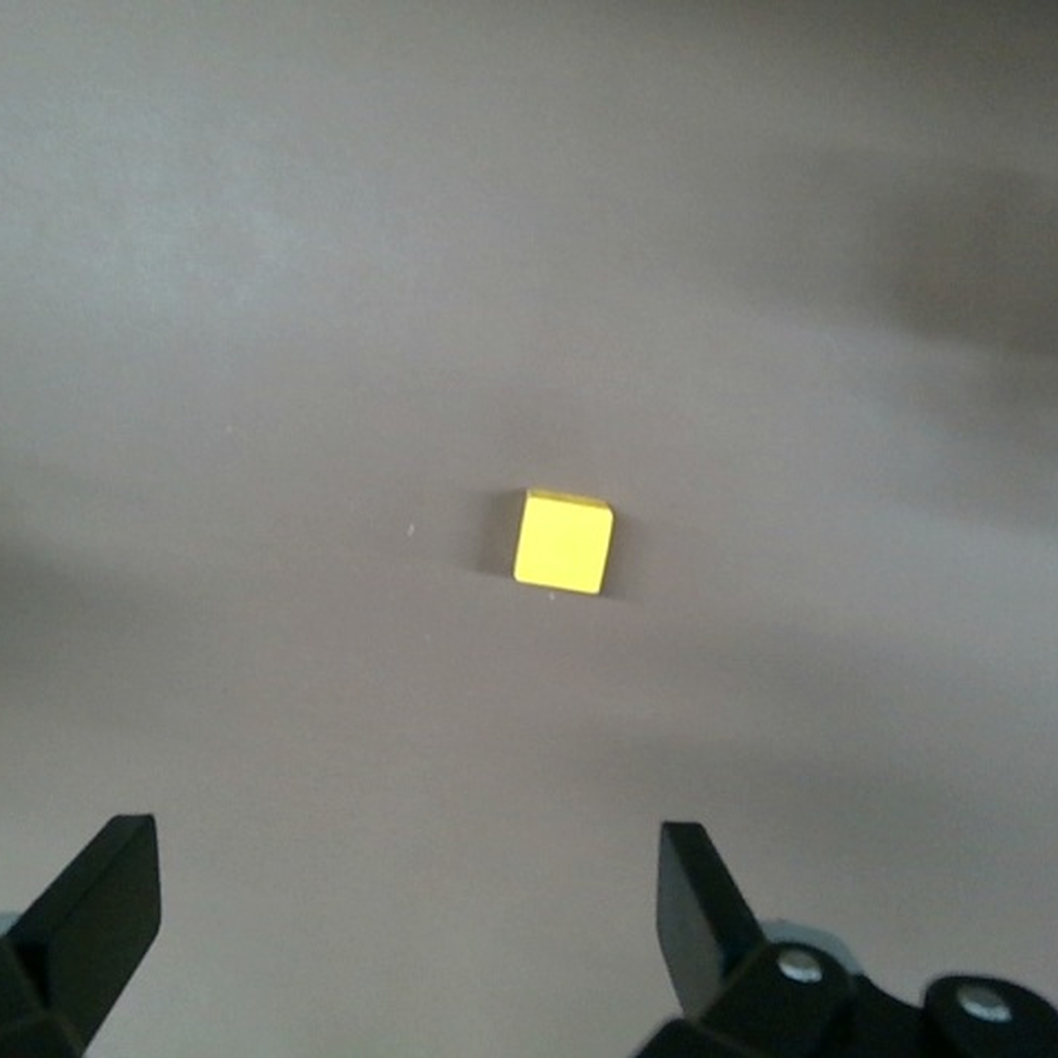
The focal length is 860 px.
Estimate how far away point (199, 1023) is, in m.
0.598
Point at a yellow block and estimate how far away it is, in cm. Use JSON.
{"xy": [563, 549], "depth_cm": 48.7}
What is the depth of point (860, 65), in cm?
47.2
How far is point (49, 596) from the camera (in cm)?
55.3
